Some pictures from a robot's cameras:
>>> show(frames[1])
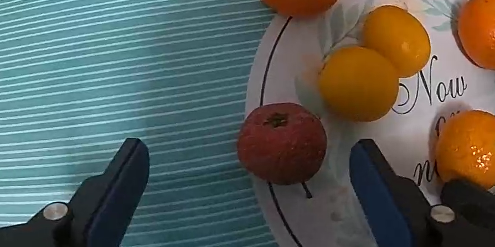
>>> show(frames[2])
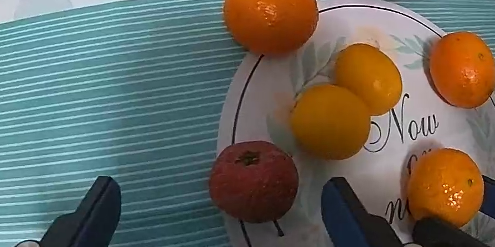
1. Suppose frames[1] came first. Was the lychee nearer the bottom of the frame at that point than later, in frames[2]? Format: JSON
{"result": "no"}
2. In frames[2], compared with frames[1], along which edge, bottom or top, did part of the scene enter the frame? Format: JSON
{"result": "top"}
